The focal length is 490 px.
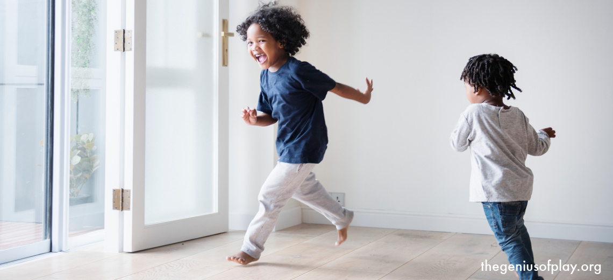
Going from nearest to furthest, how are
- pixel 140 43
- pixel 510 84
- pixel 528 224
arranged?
pixel 510 84
pixel 140 43
pixel 528 224

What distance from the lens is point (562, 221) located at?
2.39 m

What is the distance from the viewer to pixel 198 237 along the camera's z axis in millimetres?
2373

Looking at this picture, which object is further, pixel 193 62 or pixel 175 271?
pixel 193 62

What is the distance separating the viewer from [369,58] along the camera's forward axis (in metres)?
2.78

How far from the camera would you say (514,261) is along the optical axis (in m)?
1.50

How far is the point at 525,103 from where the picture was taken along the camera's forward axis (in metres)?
2.45

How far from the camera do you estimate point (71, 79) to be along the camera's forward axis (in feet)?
7.79

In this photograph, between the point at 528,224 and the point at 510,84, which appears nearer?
the point at 510,84

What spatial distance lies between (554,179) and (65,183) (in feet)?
7.55

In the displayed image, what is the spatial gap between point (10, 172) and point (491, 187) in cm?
185

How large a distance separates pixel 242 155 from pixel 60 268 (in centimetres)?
111

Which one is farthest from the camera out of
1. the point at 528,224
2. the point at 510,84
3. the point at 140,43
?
the point at 528,224

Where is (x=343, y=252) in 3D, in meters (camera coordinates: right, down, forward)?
(0.16, 0.48, 2.10)

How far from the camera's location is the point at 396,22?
2717 millimetres

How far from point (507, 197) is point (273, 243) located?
1.13 m

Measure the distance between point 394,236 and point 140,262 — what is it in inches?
48.4

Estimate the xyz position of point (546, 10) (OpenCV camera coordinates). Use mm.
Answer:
(1172, -631, 2410)

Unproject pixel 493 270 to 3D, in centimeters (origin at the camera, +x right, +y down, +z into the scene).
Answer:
(68, 47, 180)

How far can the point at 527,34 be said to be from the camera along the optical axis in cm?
244

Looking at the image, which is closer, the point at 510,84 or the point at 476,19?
the point at 510,84

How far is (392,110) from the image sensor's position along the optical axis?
2.72 m

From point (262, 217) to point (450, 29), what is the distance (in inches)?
57.8
